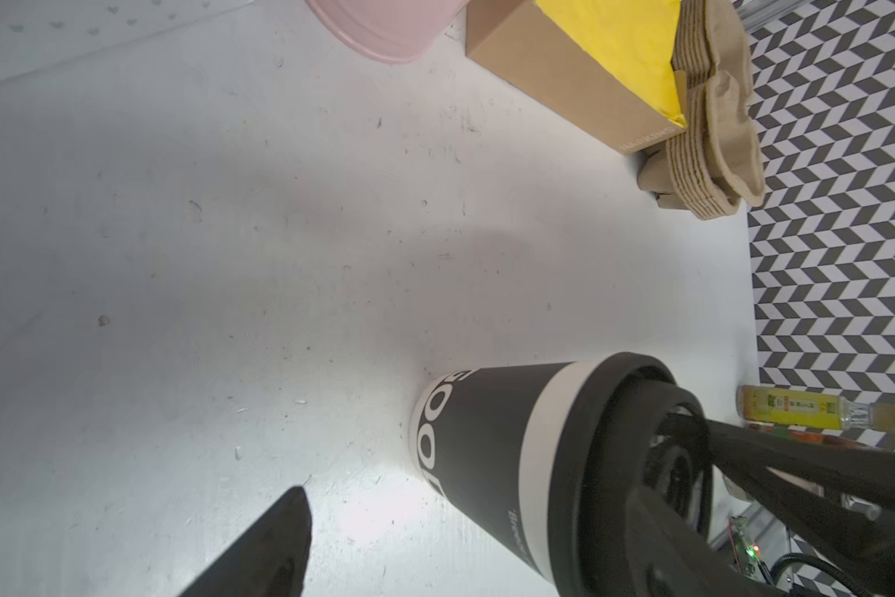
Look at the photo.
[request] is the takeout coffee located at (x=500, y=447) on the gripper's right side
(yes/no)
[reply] yes
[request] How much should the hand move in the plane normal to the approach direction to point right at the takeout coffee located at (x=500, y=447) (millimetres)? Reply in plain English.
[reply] Move the gripper 15 millimeters right and 24 millimeters down.
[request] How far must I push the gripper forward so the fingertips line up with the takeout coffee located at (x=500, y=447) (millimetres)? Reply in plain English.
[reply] Looks like 40 millimeters.
